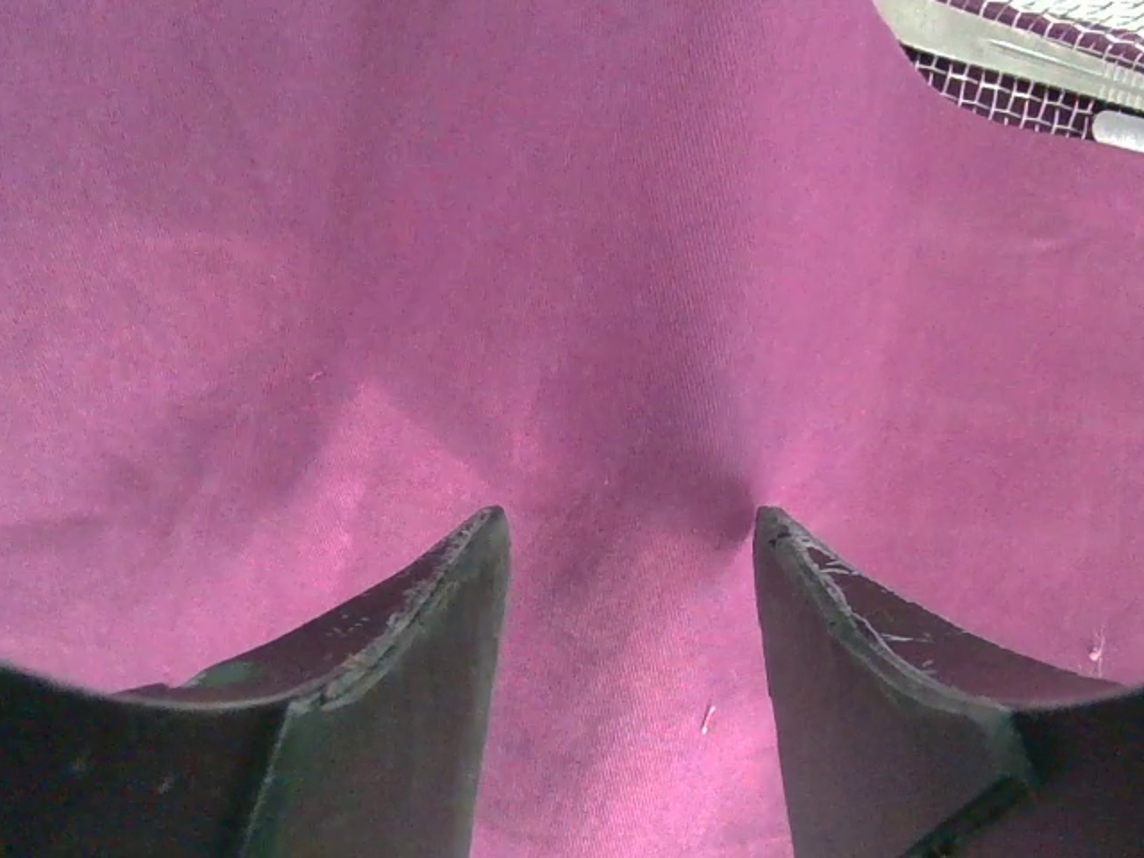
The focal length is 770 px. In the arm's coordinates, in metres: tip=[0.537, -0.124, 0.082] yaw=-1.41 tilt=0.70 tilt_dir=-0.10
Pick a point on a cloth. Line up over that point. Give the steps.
Cloth: at (353, 269)
Going straight down, the gripper lands at: (630, 523)
Offset right in the picture: about -0.055 m
Offset up in the picture: about 0.049 m
Picture right, in the arm's axes = (cos(yaw), sin(yaw)) = (cos(-1.41), sin(-1.41)) = (0.160, -0.987)
Picture up, in the arm's axes = (-sin(yaw), cos(yaw)) = (0.987, 0.160)
Move = offset right * picture right + offset up * picture up = -0.055 * (0.160, -0.987) + 0.049 * (0.987, 0.160) = (0.040, 0.062) m
Target = tip + move = (0.537, -0.124) + (0.040, 0.062) = (0.577, -0.062) m
Length of the move = sqrt(0.040^2 + 0.062^2) = 0.074 m
Lined up already (within 0.02 m)? 0.074 >= 0.02, so no
